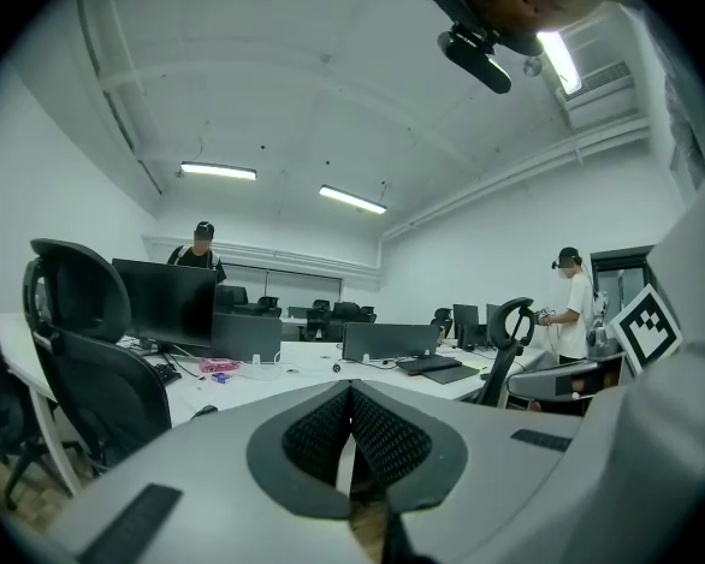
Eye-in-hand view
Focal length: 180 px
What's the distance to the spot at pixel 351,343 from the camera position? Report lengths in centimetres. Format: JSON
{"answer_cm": 106.4}
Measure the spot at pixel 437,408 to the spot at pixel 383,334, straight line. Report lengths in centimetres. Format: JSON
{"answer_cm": 113.9}
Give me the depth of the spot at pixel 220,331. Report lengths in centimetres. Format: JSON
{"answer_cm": 78.1}
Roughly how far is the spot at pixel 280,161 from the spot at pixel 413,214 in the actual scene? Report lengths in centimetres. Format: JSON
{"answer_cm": 272.7}
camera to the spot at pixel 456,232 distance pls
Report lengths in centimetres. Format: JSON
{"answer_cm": 280.4}
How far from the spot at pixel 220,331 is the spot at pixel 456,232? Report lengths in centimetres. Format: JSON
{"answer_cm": 333.9}
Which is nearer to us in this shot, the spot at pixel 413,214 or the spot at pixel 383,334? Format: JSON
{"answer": "spot at pixel 383,334"}
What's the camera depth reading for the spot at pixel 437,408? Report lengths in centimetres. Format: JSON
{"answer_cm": 6.5}
